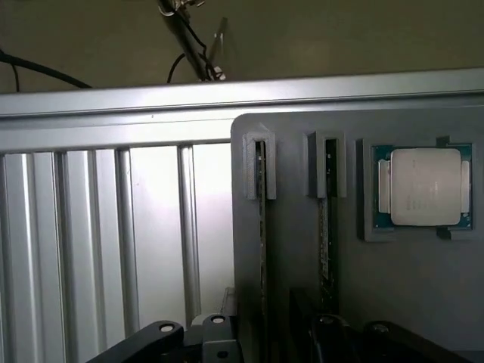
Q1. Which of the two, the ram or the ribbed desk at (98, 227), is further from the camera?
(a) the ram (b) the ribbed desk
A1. (b) the ribbed desk

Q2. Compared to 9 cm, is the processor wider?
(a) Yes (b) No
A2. (b) No

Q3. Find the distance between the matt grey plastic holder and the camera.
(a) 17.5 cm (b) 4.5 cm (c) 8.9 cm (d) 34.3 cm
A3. (a) 17.5 cm

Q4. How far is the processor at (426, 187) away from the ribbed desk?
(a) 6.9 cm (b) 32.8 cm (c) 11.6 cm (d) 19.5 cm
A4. (d) 19.5 cm

